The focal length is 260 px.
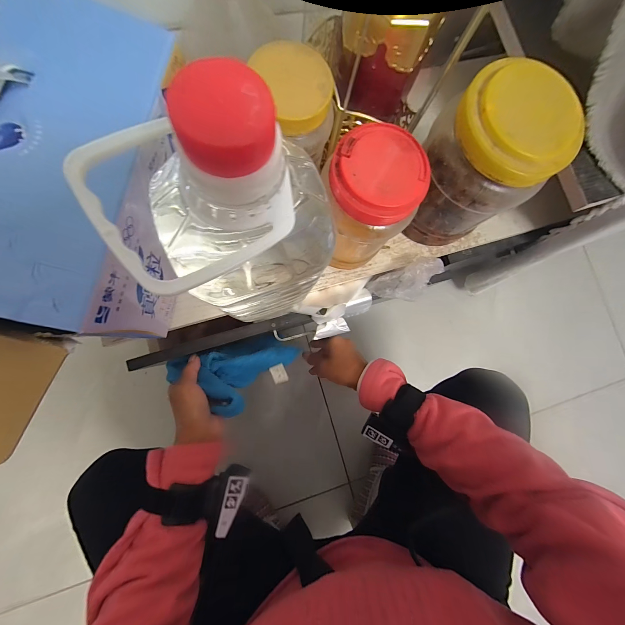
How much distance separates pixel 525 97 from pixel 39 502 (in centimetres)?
102.1

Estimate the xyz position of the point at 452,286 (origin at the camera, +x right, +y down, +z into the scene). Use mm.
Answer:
(362, -67, 683)

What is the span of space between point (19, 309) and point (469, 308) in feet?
2.583

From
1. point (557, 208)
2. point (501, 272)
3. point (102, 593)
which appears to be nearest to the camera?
point (102, 593)

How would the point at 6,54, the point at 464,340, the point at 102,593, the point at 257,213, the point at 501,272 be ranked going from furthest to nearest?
the point at 464,340
the point at 501,272
the point at 102,593
the point at 6,54
the point at 257,213

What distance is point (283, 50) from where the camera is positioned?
0.212 metres

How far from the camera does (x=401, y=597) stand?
0.670ft

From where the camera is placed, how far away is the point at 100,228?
12.0cm

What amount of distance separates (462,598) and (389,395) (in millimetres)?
169

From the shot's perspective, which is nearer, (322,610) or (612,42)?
(322,610)

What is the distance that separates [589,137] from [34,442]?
1.034 meters

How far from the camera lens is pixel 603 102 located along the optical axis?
0.902 feet

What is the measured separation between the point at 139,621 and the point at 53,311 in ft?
0.891

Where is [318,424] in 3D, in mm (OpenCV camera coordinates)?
(14, 258, 609)

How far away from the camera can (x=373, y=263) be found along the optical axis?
0.385 metres

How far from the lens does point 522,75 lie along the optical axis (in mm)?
231

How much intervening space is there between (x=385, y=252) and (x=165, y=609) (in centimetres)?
45.5

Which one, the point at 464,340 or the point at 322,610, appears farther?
the point at 464,340

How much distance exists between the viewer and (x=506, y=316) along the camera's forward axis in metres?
0.684

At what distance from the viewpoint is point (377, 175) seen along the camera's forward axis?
0.731 ft

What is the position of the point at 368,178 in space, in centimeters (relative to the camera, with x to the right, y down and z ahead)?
(4.7, -11.2, 22.2)

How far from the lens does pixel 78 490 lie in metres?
0.351

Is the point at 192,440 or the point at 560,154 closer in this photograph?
the point at 560,154
